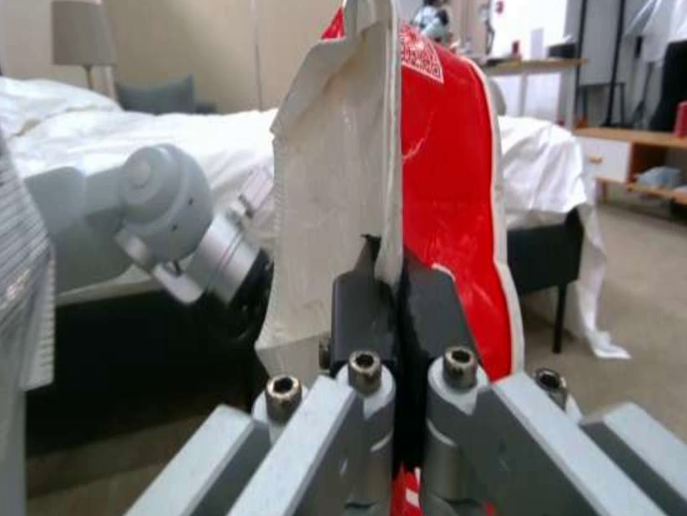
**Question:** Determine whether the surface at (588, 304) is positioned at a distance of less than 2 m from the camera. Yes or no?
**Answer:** yes

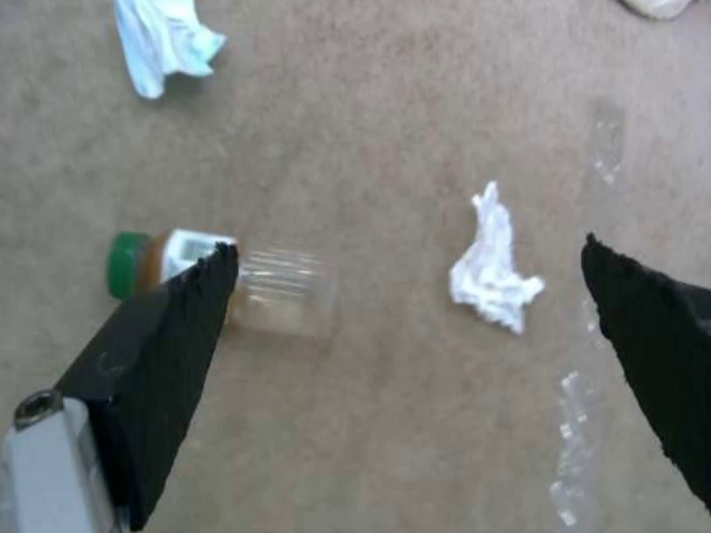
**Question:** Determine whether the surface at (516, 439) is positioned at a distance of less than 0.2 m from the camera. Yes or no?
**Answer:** no

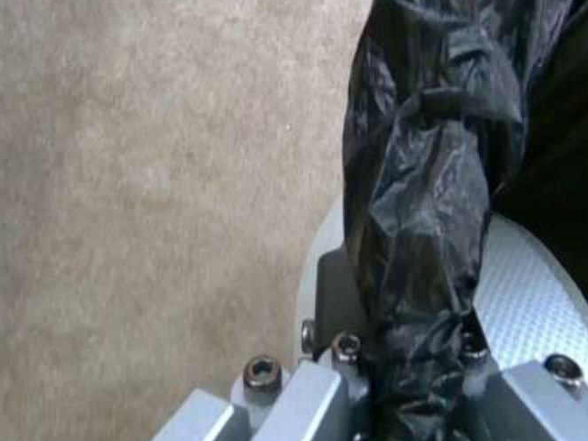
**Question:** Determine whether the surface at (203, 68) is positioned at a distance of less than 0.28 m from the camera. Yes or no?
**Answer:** no

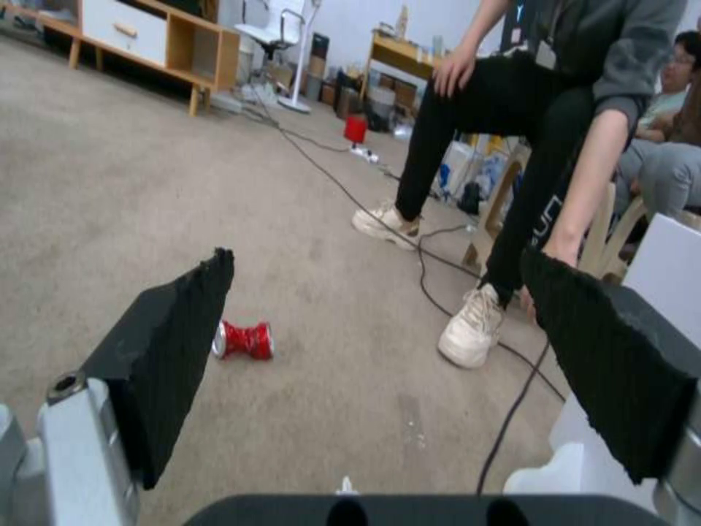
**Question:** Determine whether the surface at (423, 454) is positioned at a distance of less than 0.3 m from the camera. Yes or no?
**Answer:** no

